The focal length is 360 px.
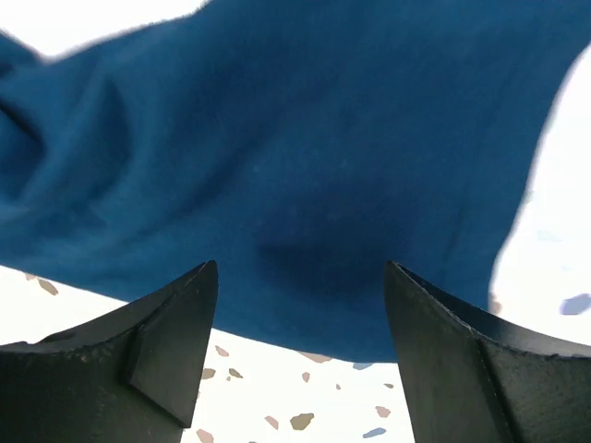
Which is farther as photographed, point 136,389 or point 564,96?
point 564,96

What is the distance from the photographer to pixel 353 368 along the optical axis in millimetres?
207

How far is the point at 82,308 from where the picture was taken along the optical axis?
21.9 centimetres

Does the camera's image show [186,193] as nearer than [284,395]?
Yes

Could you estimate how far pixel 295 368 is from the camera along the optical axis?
21.3 cm

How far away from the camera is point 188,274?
12.7cm

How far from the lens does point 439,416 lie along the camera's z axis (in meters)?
0.09

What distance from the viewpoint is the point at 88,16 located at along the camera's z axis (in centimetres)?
15.1

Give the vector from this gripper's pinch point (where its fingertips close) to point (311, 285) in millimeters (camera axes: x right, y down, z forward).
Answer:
(6, 12, 38)

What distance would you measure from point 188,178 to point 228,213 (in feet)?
0.08

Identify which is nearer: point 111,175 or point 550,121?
point 550,121

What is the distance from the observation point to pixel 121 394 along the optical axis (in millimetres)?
71

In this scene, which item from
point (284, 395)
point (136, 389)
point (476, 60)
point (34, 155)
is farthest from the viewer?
point (284, 395)

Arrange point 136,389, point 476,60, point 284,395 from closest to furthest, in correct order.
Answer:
point 136,389 < point 476,60 < point 284,395

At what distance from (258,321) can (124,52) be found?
0.467 feet

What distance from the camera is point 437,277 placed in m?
0.17

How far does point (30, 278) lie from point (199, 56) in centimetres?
17.4

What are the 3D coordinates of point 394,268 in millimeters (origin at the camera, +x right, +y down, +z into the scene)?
(34, 15, 136)

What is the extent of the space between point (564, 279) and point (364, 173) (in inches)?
4.21

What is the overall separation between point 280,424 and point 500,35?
0.787 ft

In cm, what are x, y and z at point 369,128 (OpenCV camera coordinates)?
(2.8, -4.1, 15.0)

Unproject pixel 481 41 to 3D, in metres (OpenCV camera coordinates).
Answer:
(0.066, -0.069, 0.132)

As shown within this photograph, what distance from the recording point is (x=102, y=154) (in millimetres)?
160

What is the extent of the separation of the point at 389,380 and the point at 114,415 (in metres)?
0.17

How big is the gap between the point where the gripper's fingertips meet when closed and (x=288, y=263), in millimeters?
35

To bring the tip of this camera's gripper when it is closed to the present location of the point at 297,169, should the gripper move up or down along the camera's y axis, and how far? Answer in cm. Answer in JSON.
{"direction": "up", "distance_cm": 4.4}

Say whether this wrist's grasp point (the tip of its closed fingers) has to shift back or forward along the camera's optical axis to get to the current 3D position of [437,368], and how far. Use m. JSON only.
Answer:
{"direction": "back", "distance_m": 0.059}
